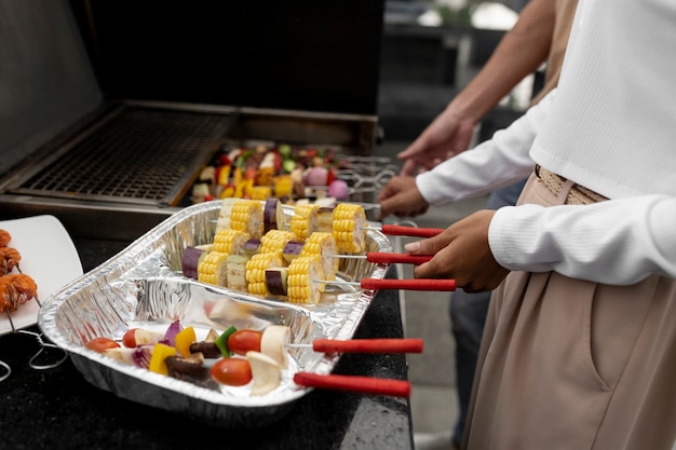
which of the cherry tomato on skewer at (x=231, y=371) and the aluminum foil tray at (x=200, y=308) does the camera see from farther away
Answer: The aluminum foil tray
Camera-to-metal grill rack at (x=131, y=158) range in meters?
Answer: 1.404 m
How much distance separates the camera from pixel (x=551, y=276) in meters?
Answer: 0.949 m
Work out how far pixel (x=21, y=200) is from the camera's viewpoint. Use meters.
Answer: 1.196 m
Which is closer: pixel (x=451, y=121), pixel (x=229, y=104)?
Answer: Pixel (x=451, y=121)
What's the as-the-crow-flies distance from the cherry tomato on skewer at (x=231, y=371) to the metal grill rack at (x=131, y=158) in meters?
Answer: 0.665 m
